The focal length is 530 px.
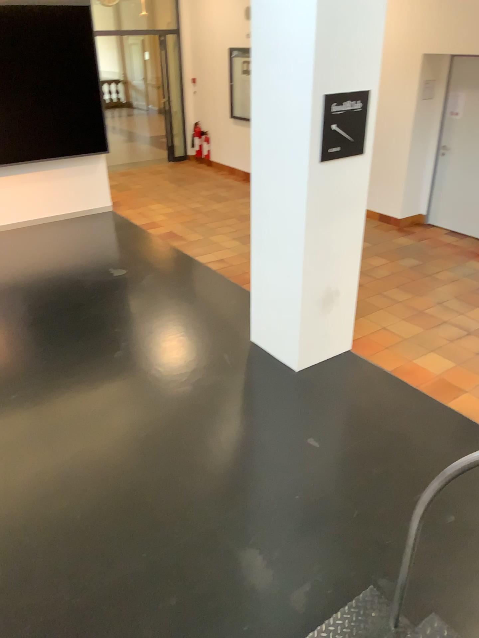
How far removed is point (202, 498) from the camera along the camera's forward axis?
9.79 feet

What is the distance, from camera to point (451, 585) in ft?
8.23

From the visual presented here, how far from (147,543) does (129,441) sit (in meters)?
0.81

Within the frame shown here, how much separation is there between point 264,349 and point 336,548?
6.34 feet

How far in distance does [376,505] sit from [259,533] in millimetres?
674

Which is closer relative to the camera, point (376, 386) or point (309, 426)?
point (309, 426)

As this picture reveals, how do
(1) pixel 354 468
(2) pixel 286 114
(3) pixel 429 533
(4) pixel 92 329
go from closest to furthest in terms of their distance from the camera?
(3) pixel 429 533, (1) pixel 354 468, (2) pixel 286 114, (4) pixel 92 329

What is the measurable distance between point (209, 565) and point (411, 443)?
59.1 inches

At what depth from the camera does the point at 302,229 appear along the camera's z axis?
11.8ft

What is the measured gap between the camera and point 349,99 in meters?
3.36

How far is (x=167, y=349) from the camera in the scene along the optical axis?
174 inches

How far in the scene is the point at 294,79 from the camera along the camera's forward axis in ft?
10.7

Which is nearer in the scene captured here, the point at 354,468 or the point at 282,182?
the point at 354,468

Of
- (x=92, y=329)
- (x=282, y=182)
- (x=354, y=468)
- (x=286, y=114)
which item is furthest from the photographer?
(x=92, y=329)

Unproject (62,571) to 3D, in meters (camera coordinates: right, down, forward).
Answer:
(-0.86, 1.26, 2.59)

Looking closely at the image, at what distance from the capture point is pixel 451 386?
390 cm

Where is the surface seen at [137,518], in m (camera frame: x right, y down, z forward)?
(-0.55, 1.11, 2.86)

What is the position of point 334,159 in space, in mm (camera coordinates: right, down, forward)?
(627, -999, 3473)

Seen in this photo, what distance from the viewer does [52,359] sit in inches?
168

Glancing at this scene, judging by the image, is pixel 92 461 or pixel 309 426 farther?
pixel 309 426

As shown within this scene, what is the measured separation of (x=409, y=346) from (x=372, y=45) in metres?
2.32

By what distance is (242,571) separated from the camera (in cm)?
258

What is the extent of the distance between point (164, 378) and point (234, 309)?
3.95ft
